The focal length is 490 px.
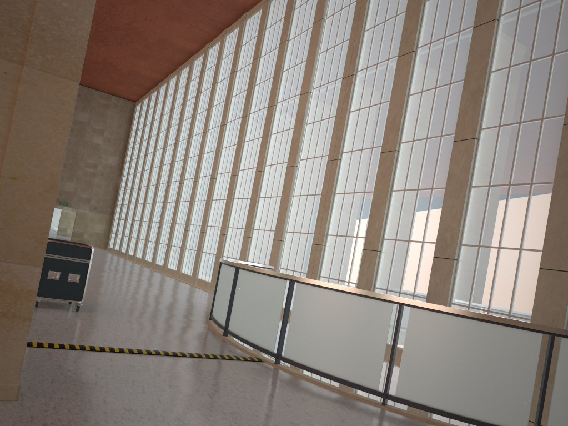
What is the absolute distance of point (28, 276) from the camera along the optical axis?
5252 millimetres

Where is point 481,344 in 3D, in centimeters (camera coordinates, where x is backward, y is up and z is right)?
(-724, -197, 295)

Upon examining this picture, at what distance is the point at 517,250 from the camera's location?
40.5 ft

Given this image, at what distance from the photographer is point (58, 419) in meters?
4.87

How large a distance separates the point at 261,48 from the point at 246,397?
2552 cm

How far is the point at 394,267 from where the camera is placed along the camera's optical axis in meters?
16.0

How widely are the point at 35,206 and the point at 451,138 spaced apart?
12.7 metres

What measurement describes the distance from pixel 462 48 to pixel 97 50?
37236 millimetres

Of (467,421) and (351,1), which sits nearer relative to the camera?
(467,421)

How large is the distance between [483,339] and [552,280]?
515 centimetres

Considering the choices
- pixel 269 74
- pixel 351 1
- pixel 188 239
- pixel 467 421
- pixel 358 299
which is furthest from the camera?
pixel 188 239

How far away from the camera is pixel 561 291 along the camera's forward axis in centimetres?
1103

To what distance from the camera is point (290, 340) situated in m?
9.18

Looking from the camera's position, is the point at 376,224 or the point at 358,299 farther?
the point at 376,224

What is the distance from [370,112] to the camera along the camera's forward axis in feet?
62.1

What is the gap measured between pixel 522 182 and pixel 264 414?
31.8 feet

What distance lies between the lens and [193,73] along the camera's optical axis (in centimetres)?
4073

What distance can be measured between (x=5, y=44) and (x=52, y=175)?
4.56 ft

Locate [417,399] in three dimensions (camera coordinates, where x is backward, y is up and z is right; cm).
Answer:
(-747, -290, 207)

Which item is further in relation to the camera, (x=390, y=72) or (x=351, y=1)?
(x=351, y=1)

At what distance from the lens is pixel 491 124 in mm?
13943

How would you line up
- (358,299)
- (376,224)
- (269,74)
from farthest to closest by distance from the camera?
(269,74) > (376,224) > (358,299)

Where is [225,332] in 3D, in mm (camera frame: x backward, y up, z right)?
(-11398, -2806, -1385)
